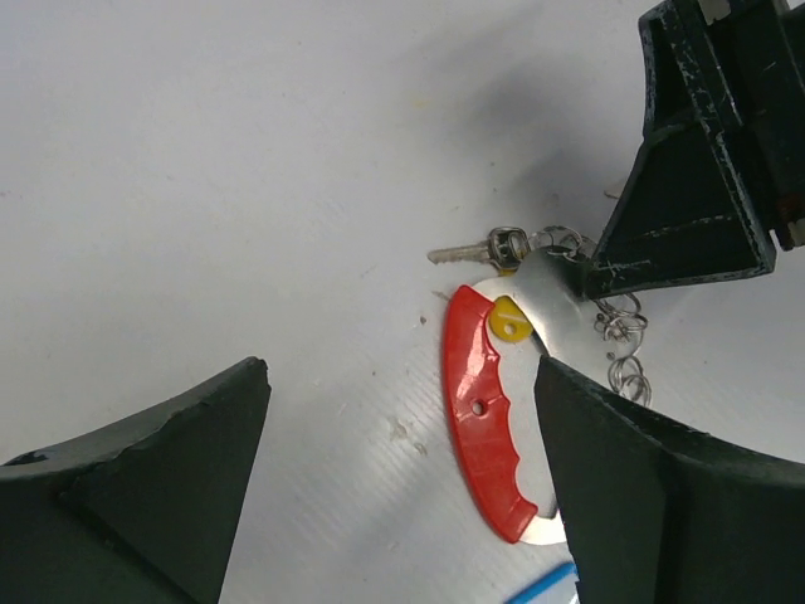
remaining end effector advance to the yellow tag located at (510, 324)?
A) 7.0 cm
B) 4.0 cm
A) 7.0 cm

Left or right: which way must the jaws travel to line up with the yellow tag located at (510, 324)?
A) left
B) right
B) right

